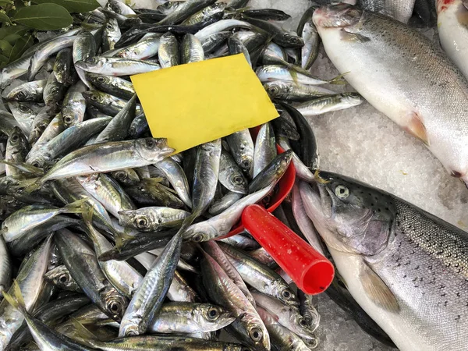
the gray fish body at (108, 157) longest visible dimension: 133 millimetres
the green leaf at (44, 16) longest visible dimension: 72 millimetres
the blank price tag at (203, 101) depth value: 593 millimetres
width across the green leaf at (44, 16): 32 millimetres
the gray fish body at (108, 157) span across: 27 millimetres
